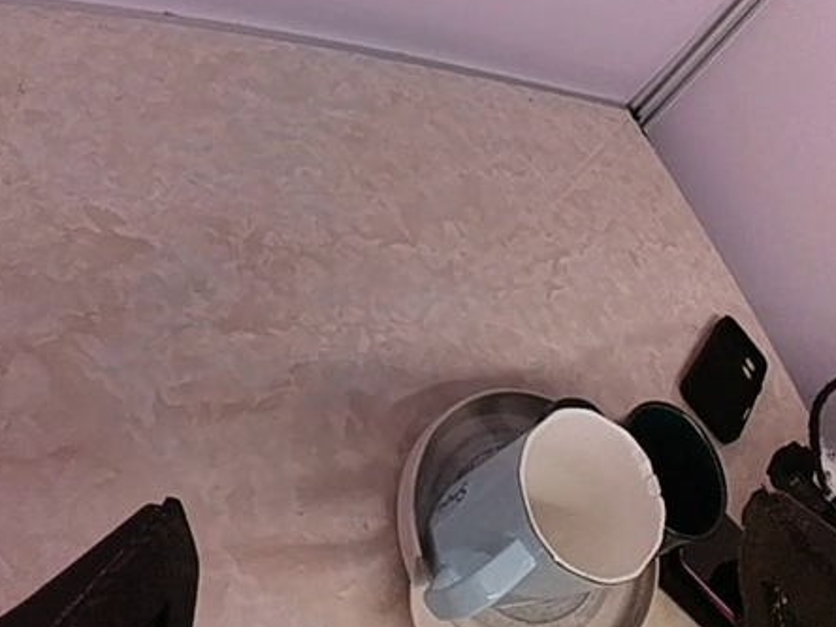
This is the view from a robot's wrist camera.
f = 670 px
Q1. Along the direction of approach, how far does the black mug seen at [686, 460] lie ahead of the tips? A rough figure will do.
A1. About 21 centimeters.

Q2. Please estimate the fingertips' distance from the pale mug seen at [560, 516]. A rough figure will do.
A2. About 25 centimeters.

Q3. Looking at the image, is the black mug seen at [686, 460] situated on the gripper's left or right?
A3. Right.

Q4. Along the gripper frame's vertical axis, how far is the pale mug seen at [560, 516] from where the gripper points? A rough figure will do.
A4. 19 centimeters down.

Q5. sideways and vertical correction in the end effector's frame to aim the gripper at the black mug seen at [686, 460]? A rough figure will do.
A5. 14 centimeters to the right and 22 centimeters down.

